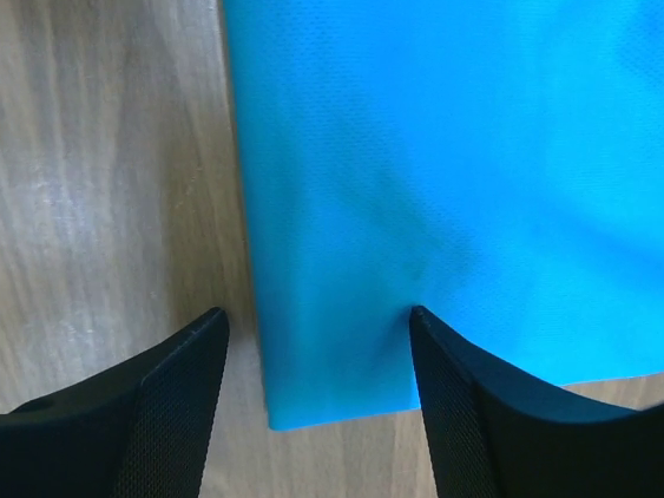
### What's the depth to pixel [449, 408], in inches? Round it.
About 4 inches.

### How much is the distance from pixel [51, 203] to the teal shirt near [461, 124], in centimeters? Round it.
Straight line: 12 centimeters.

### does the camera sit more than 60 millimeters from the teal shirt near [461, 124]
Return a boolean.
true

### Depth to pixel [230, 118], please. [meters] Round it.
Close to 0.14 meters.

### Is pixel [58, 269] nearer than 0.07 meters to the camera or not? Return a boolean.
false

